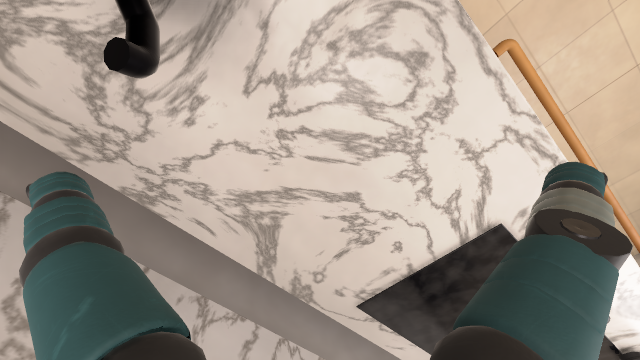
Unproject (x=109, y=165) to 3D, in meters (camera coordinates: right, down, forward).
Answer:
(-0.399, -0.027, 0.513)

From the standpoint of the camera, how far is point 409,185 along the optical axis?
513 mm

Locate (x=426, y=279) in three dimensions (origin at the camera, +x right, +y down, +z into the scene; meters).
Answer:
(0.252, 0.235, 0.641)

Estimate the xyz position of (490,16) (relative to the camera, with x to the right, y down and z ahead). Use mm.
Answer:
(713, -684, 1133)

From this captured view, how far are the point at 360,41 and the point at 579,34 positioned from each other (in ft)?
4.483

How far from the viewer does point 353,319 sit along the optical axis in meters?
0.745

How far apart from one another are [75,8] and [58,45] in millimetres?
68

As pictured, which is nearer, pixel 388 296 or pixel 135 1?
pixel 135 1

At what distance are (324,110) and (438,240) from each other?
1.230 ft

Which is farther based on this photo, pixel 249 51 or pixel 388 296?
pixel 388 296

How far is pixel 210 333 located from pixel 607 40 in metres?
1.862

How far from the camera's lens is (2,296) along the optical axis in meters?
0.465

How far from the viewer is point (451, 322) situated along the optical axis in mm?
727

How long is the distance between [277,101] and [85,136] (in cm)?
35.6

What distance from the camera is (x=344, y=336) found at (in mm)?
1203

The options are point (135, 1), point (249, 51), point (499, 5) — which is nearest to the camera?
point (135, 1)

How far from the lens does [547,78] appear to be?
1251 millimetres

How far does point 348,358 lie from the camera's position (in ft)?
3.733

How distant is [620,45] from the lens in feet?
3.844

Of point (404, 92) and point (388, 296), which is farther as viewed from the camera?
point (388, 296)

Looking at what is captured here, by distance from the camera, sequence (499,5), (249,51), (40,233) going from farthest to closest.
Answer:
1. (499,5)
2. (249,51)
3. (40,233)

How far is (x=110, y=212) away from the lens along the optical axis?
2.719 feet

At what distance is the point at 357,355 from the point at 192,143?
1159mm
